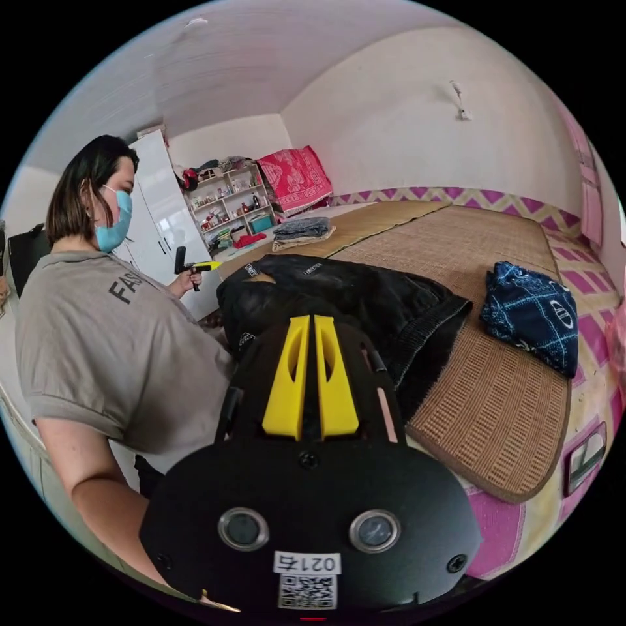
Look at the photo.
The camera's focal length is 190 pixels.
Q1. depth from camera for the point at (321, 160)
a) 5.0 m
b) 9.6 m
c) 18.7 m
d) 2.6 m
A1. d

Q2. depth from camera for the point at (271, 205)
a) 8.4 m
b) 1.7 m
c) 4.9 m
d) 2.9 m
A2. d

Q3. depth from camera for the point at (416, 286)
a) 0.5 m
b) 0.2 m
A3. a

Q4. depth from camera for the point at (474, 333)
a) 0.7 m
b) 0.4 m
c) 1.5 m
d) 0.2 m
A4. b

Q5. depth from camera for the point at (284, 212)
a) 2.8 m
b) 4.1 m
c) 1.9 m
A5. a

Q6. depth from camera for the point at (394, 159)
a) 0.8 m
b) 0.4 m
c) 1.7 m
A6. c

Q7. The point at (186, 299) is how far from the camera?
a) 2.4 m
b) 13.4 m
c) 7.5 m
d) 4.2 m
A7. a

